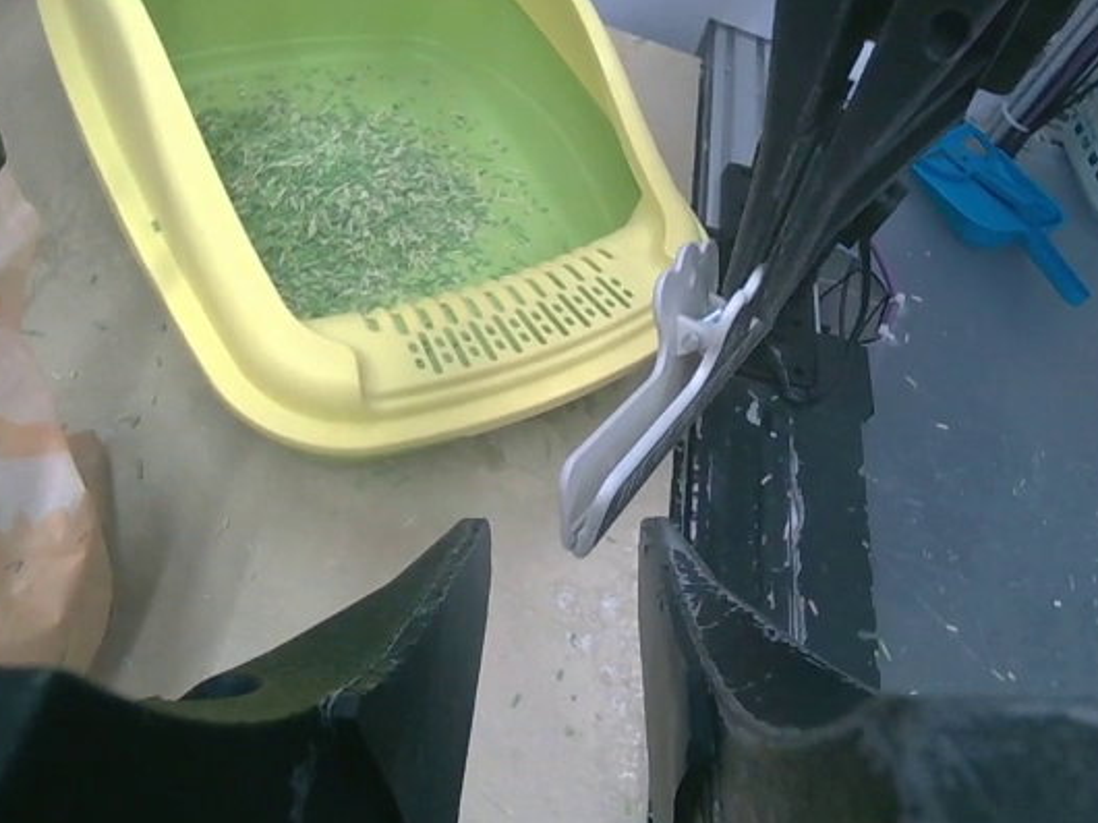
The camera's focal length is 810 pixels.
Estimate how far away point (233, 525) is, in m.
0.385
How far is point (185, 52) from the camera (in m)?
0.508
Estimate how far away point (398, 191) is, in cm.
50.4
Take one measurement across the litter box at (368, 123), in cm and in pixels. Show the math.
Actual span ≈ 26.6 cm
Edges: (131, 239), (595, 14)
Apparent span = sqrt((595 - 131)^2 + (239 - 14)^2) = 516 px
